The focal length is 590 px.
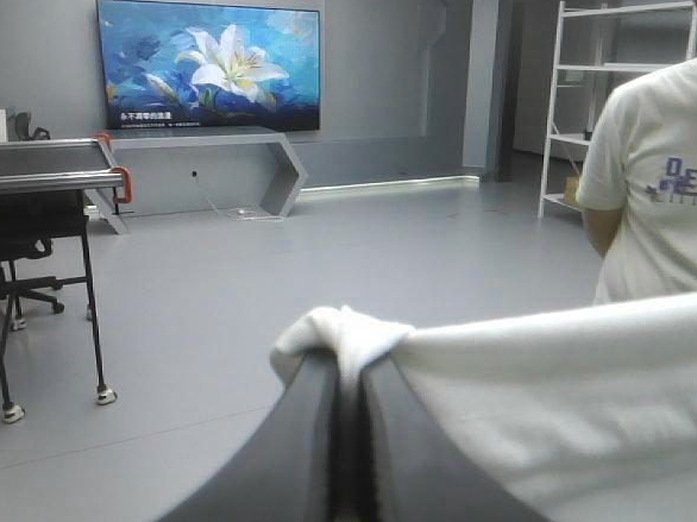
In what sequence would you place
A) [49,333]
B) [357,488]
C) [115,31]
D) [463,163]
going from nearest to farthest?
[357,488] → [49,333] → [115,31] → [463,163]

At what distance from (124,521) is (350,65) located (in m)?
4.069

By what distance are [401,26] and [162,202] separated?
259.3cm

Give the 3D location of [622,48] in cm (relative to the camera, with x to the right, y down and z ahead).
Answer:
(238.1, -185.6, 508.1)

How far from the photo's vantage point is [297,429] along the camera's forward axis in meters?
0.085

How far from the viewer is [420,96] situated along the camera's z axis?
5.383m

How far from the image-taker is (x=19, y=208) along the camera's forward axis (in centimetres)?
232.7

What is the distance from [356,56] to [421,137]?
99.3 centimetres

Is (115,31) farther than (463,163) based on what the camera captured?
No

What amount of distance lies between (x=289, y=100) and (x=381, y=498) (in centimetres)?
509.7

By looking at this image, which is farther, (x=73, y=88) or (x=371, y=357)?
(x=73, y=88)

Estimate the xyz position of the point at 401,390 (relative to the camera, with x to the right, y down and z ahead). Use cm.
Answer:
(0.8, 2.1, 9.6)

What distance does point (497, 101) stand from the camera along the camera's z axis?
17.588ft

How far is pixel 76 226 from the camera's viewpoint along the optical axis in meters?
2.417

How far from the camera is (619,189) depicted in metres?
1.064

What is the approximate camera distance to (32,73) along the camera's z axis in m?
4.374

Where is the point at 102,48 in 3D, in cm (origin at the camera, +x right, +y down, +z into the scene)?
(-185.3, -161.1, 439.1)

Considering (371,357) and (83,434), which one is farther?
(83,434)

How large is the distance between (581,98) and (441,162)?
4.572ft

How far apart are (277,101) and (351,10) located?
3.304ft

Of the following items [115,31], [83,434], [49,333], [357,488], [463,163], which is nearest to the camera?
[357,488]

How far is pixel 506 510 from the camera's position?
0.066 metres

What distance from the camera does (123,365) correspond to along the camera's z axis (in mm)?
2916
